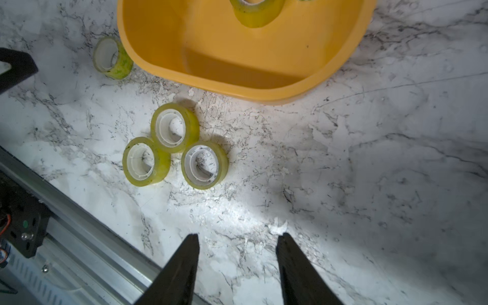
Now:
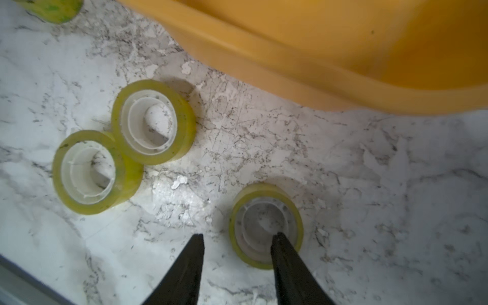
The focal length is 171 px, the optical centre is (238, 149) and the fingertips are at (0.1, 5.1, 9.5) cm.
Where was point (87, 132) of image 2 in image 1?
[139, 138]
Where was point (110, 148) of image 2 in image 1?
[150, 146]
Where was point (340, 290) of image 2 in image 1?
[307, 234]
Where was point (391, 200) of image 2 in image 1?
[338, 163]
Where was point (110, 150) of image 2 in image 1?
[151, 147]
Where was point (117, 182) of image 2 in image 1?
[155, 165]
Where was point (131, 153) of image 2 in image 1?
[162, 147]
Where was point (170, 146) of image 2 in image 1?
[183, 140]
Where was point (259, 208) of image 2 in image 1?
[243, 177]
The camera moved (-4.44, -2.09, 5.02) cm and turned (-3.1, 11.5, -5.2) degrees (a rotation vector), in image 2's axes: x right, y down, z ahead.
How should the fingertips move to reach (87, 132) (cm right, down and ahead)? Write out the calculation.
Same point in image 1: (139, 138)
Lens distortion: small
With the camera's turn undone = (139, 138) rotated by (3.1, -11.5, 5.2) degrees = (88, 114)
Shift in y = 114 - 132 = -18 px
Pixels from centre = 114 - 149 = -35 px
Depth = (focal length × move down - pixels from centre × move ahead) / shift = (171 × (-2.09) - (-35) × 5.02) / (-18) = (-357.39 - (-175.7)) / (-18) = -181.69 / (-18) = 10.1 cm
Right of the camera = (x - centre x) × depth / focal length = (87 - 238) × 10.1 / 171 = -8.9 cm
Down from the camera = (y - centre y) × depth / focal length = (132 - 149) × 10.1 / 171 = -1.0 cm
From the fingertips = (right, down, depth) - fingertips = (-8.9, -1.0, 10.1) - (0.1, 5.1, 9.5) = (-9.0, -6.1, 0.6) cm
Between the fingers? no
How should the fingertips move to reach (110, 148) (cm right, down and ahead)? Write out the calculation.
Same point in image 1: (150, 146)
Lens distortion: small
With the camera's turn undone = (150, 146) rotated by (3.1, -11.5, 5.2) degrees = (102, 125)
Shift in y = 125 - 148 = -23 px
Pixels from centre = 125 - 149 = -24 px
Depth = (focal length × move down - pixels from centre × move ahead) / shift = (171 × (-2.09) - (-24) × 5.02) / (-23) = (-357.39 - (-120.48)) / (-23) = -236.91 / (-23) = 10.3 cm
Right of the camera = (x - centre x) × depth / focal length = (110 - 238) × 10.3 / 171 = -7.7 cm
Down from the camera = (y - centre y) × depth / focal length = (148 - 149) × 10.3 / 171 = -0.1 cm
From the fingertips = (right, down, depth) - fingertips = (-7.7, -0.1, 10.3) - (0.1, 5.1, 9.5) = (-7.8, -5.2, 0.8) cm
Between the fingers? no
